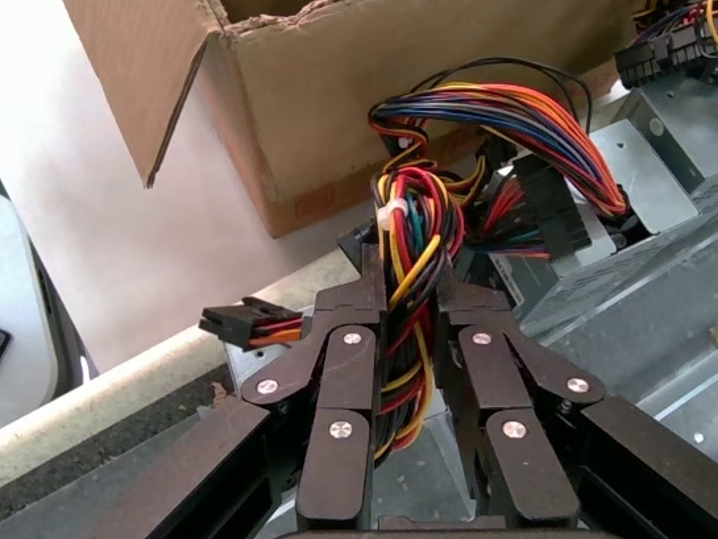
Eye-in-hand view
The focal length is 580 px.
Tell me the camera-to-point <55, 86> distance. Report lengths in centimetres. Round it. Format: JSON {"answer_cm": 57}
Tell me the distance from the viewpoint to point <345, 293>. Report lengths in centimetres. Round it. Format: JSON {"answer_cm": 14}
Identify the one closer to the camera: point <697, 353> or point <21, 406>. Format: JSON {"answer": "point <697, 353>"}
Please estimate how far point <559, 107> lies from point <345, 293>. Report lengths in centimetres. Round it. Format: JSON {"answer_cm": 18}
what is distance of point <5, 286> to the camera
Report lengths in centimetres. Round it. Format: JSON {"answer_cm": 98}
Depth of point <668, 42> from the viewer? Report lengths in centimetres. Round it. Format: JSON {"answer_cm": 29}
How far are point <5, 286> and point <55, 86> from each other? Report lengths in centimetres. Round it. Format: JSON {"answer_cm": 55}
